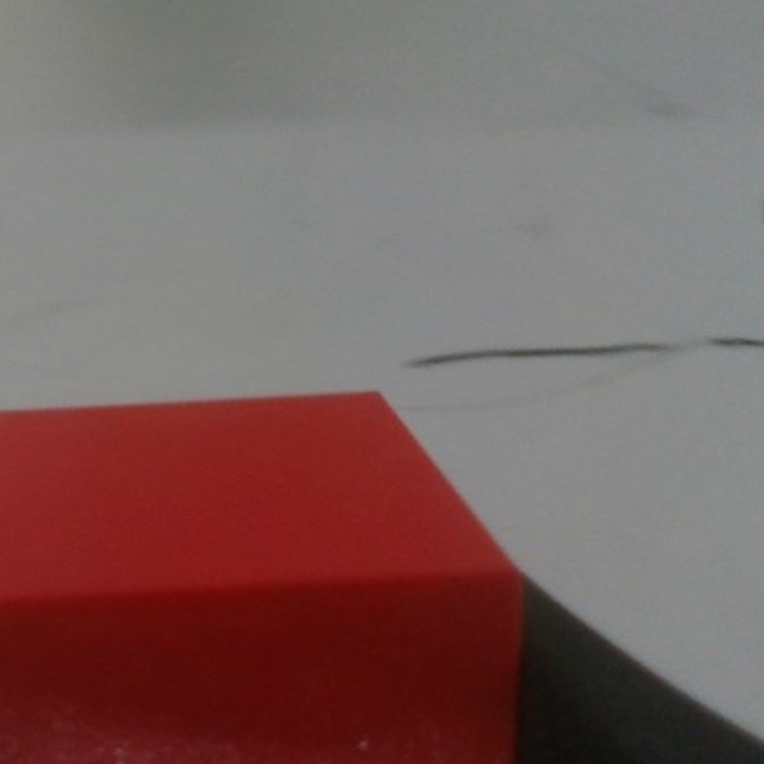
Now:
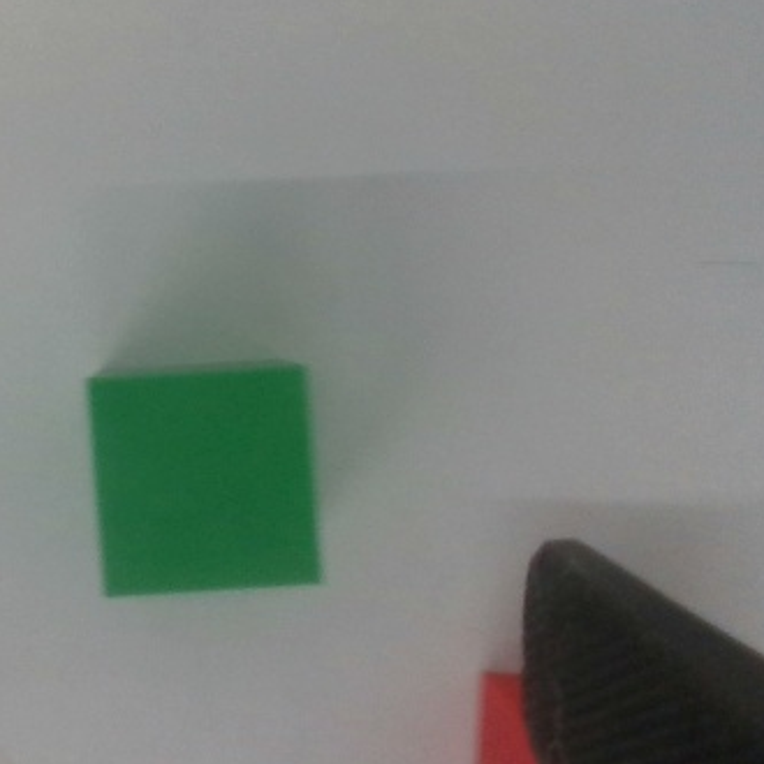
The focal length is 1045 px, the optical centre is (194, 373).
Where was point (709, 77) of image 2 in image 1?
out of view
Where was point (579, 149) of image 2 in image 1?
out of view
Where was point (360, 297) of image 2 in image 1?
out of view
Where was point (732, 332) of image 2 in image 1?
out of view
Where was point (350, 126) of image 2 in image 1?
out of view
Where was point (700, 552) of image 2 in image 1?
out of view
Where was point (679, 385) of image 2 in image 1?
out of view
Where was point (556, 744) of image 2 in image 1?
on the gripper
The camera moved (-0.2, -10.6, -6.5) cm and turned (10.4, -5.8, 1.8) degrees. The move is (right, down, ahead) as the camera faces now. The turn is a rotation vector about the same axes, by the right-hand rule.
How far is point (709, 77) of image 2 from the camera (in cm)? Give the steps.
Same point in image 1: out of view, so can't triangulate
Estimated depth ≈ 27.1 cm
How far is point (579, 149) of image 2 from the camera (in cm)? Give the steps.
Same point in image 1: out of view, so can't triangulate
Estimated depth ≈ 27.1 cm
